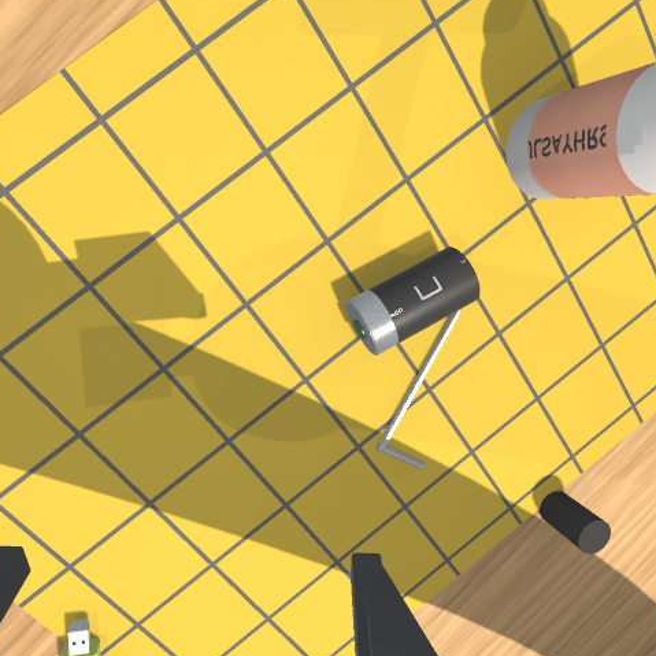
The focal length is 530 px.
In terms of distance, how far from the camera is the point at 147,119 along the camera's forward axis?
19.4cm

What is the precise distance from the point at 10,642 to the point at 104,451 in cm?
9.7

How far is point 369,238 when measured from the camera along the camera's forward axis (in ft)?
0.74

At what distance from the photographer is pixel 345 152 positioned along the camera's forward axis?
0.712 feet

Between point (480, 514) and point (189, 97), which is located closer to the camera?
point (189, 97)

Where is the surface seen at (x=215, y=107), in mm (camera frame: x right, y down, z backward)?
(-43, -83, -200)

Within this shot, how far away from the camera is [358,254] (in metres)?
0.23

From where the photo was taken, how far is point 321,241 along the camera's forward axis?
0.22 metres

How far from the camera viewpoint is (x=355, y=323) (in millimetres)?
219

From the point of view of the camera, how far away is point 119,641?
0.23 meters

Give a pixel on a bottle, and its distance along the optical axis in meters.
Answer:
(607, 136), 0.183 meters

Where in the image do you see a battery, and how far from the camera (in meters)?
(414, 300), 0.211 meters

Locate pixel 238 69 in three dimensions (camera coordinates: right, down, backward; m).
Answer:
(-0.034, -0.097, -0.199)

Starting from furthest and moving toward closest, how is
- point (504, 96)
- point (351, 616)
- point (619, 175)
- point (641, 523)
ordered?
point (641, 523)
point (351, 616)
point (504, 96)
point (619, 175)

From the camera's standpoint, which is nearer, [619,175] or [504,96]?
[619,175]

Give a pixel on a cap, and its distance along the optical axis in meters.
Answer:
(575, 522), 0.262 meters

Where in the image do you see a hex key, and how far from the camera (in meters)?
(411,395), 0.245 meters

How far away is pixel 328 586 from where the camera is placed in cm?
25.8

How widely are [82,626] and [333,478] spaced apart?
0.412 ft

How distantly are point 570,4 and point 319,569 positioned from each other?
27.8 centimetres

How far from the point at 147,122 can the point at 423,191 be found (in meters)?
0.12
